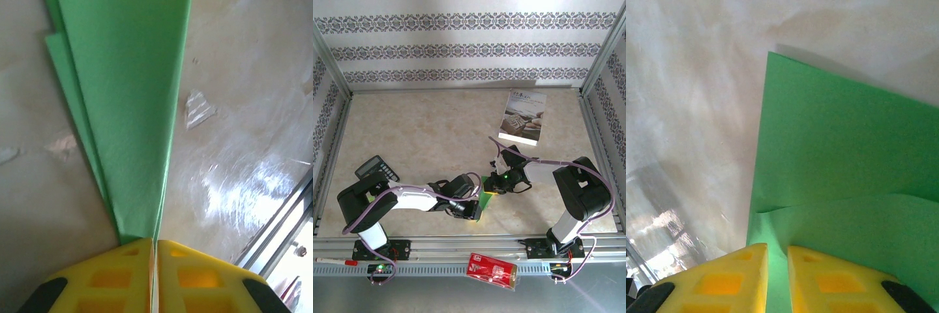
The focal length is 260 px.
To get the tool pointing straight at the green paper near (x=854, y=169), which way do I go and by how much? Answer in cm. Right: 2 cm, up: 4 cm
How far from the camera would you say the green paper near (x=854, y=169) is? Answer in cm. 6 cm
